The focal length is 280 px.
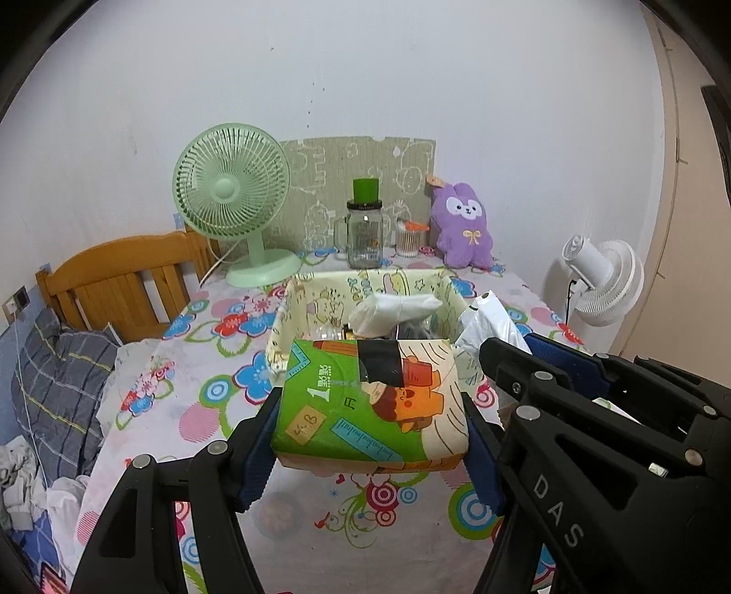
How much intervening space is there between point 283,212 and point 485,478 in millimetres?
691

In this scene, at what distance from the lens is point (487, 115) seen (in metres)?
0.528

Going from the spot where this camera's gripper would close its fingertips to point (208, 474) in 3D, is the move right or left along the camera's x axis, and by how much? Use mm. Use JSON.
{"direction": "left", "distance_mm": 44}

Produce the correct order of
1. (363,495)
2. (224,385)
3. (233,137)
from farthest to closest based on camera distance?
(233,137), (224,385), (363,495)

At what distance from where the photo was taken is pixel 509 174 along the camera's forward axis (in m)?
0.621

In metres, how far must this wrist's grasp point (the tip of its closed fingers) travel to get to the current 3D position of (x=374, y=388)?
0.026

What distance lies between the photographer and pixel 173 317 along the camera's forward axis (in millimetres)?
714

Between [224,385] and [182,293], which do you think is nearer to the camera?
[224,385]

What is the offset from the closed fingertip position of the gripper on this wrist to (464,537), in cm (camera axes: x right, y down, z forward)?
(8.0, 14.5, 4.0)

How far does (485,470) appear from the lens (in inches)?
2.83

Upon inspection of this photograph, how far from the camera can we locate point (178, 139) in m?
0.472

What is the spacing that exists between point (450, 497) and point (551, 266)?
868mm

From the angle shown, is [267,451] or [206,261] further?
[206,261]

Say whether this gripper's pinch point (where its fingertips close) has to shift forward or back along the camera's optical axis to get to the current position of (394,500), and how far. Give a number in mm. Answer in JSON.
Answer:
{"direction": "forward", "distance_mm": 76}

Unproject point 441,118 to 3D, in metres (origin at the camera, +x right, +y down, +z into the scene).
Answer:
(0.176, -0.486, 0.535)

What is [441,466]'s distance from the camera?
0.091 m

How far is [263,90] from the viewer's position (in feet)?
1.484

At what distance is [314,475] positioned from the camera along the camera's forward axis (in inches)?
8.95

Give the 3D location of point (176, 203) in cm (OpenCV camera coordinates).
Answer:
(-34.4, -20.9, 38.5)

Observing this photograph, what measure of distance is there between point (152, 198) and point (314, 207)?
18.20 inches

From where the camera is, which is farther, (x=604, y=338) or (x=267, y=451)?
(x=604, y=338)

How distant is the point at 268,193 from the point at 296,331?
0.868 ft

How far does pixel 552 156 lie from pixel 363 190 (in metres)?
0.597

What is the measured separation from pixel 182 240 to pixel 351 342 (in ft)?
2.285

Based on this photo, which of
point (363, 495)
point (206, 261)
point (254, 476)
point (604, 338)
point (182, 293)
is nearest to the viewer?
point (254, 476)

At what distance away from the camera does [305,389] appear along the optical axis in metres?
0.102

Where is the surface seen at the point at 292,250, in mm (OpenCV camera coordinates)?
(-196, -178, 692)
